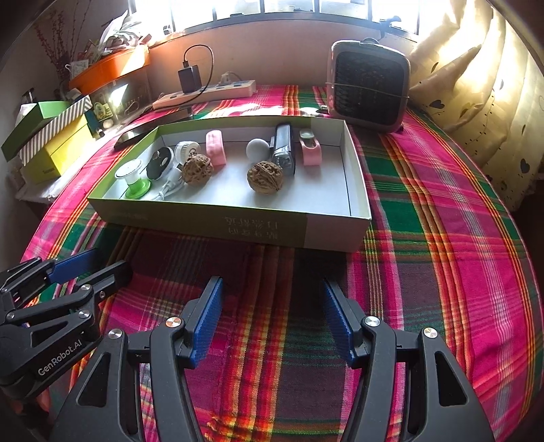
Question: How far off is the shallow green-and-white box at column 238, row 231 from whoever took this picture? [cm] Roughly is fine. Don't use digits.
Answer: fourteen centimetres

Question: Distance from the shallow green-and-white box at column 238, row 231 to the point at column 248, row 371? [cm] Roughly is fine. Don't use digits.
Answer: nine centimetres

Question: How far is it from the black-silver gadget at column 284, row 150 over to the point at column 166, row 293? [cm] Roughly is fine. Don't use digits.
Answer: fifteen centimetres

Question: What is the distance between the camera and the black-silver gadget at column 284, row 150? [cm] Roughly is fine. Don't use digits.
Answer: eighteen centimetres

Question: Please compare the point at column 412, row 215 and the point at column 166, row 293 and say which is nearer to the camera.
Answer: the point at column 166, row 293

Question: Distance between the point at column 215, row 126 and the point at column 242, row 181 please
[cm] Roughly is fine. Don't use digits.
Answer: ten centimetres

Question: Depth check: is the point at column 255, row 180 in front of the point at column 242, row 181 from the camera's point of view? Return a boolean.
Answer: true

Question: what is distance of the point at column 279, row 129 to the camera
[cm] Roughly is fine. Don't use digits.
Answer: twenty-one centimetres

